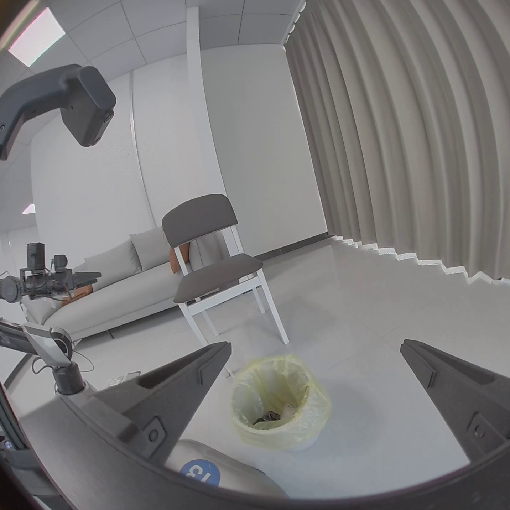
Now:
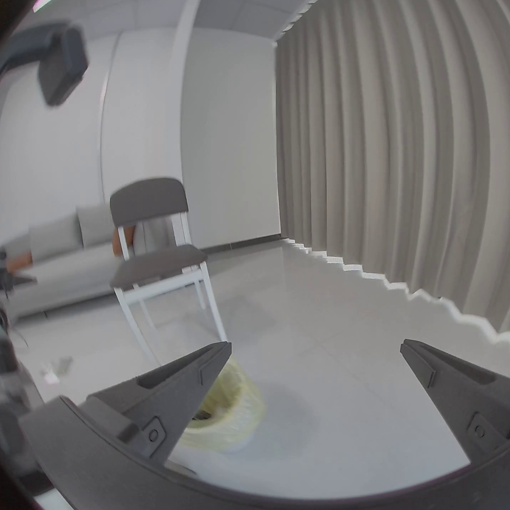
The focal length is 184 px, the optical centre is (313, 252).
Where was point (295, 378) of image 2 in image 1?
[359, 374]
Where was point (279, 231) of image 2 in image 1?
[325, 229]
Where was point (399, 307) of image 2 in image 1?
[460, 292]
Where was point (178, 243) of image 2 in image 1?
[232, 253]
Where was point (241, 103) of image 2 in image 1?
[266, 113]
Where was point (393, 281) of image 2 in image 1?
[450, 266]
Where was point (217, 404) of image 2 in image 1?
[284, 404]
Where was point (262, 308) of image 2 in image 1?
[320, 307]
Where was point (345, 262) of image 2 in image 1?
[397, 252]
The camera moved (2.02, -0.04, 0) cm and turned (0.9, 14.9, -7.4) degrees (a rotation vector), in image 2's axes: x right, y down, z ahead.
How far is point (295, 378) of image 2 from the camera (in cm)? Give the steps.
Same point in image 1: (359, 374)
Lens distortion: too large to triangulate
Depth ≈ 62.4 cm
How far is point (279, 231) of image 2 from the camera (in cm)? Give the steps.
Same point in image 1: (325, 229)
Lens distortion: small
Corrected for the turn = (325, 229) rotated by (-0.9, -14.9, 7.4) degrees = (280, 230)
Parallax in x = 280 − 279 = 1 px, too small to triangulate
Depth ≈ 250.5 cm
